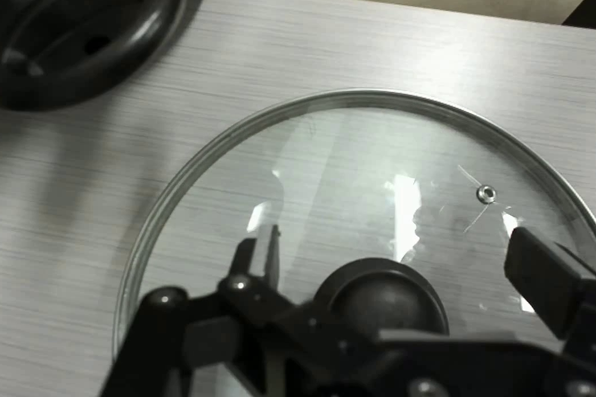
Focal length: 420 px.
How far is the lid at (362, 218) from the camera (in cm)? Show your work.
Real size ≈ 23.4 cm
Edges: (146, 221), (592, 216)
Size in the image = √((592 - 146)² + (221 - 216)²) = 446 px
Distance = focal length × real size / size in the image = 420 × 23.4 / 446 = 22.0 cm
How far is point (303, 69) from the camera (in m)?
0.26
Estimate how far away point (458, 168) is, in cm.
23.4
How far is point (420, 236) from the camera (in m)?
0.23
